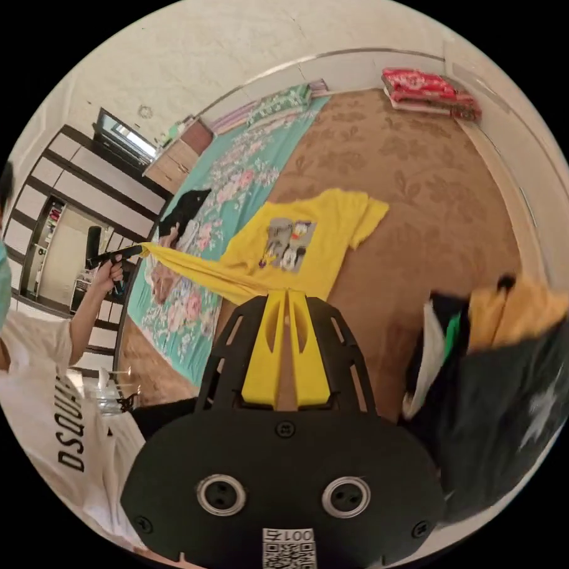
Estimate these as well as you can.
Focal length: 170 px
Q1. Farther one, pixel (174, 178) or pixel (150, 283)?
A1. pixel (174, 178)

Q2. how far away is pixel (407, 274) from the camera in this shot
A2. 380 millimeters

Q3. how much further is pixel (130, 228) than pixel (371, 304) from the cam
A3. 2245 millimeters

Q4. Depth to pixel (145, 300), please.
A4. 992 millimeters

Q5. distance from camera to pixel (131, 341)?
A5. 2367 millimeters

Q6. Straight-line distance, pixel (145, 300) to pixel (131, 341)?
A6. 2500 millimeters

